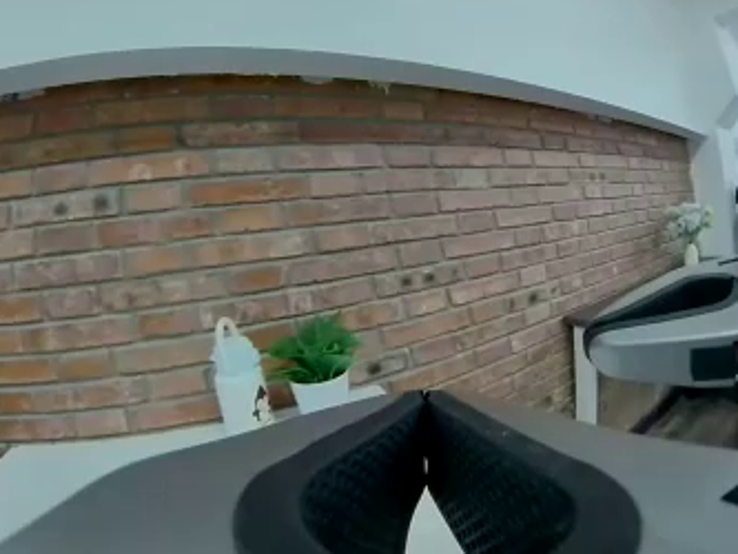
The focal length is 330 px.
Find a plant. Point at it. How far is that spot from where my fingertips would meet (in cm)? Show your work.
Where the fingertips would meet: pixel (442, 384), depth ≈ 11.0 cm
Plant: pixel (320, 351), depth ≈ 54.5 cm
Ahead = object depth − fingertip depth = 54.5 − 11.0 = 43.5 cm
Right of the fingertips ≈ -18.0 cm
Down from the fingertips ≈ 15.4 cm
Total distance = √(ahead² + right² + down²) = √(43.5² + (-18.0)² + 15.4²) = 49.5 cm
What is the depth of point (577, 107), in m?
1.056
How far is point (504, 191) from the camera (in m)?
0.945
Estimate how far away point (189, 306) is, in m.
0.560
